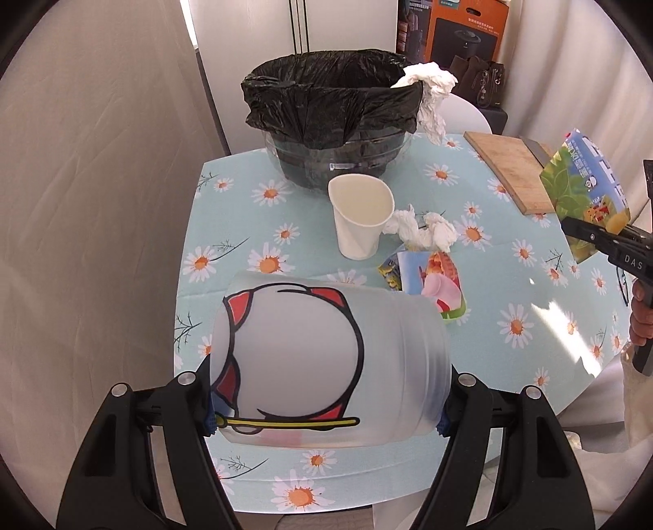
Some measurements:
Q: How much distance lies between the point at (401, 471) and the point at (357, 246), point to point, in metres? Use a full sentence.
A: distance from the point at (401, 471) to the point at (357, 246) is roughly 0.265 metres
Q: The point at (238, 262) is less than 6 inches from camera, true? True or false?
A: false
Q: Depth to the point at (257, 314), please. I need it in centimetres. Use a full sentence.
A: The distance from the camera to the point at (257, 314) is 7.0 centimetres.
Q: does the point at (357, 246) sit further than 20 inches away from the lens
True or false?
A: false
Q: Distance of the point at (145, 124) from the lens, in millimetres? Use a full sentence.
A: In camera coordinates, the point at (145, 124) has a depth of 481 millimetres.
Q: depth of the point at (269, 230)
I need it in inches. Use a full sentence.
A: The point at (269, 230) sits 13.9 inches from the camera.
